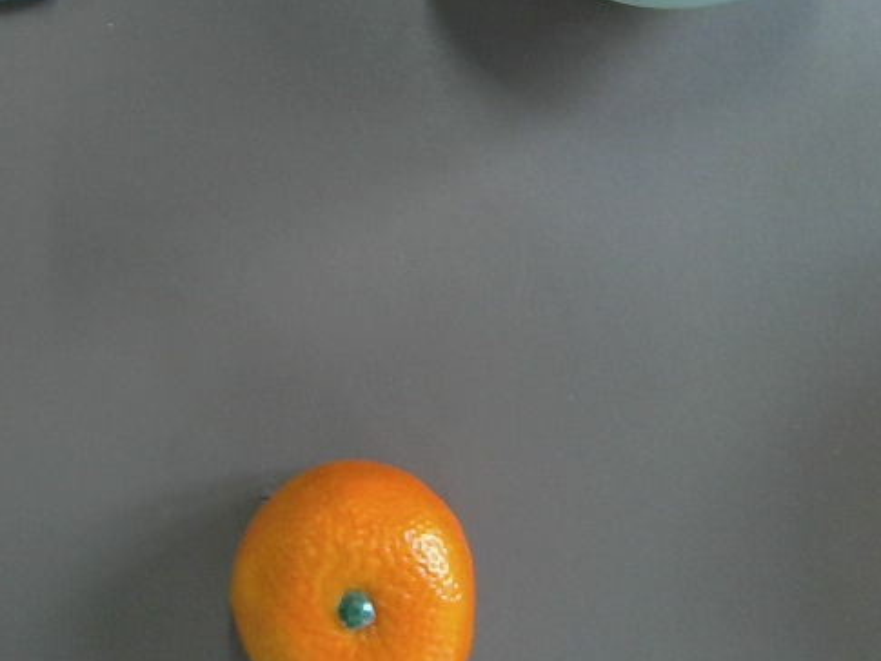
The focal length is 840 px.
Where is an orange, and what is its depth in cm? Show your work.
Location: (353, 565)
Edge pixels: (235, 569), (473, 569)
Span in pixels = 473 - 235 = 238 px
Actual span: about 6.6 cm
Distance = focal length * actual span / span in pixels = 840 * 6.6 / 238 = 23.3 cm
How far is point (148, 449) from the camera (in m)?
0.283
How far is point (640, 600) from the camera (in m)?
0.271
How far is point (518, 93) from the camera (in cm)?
29.3
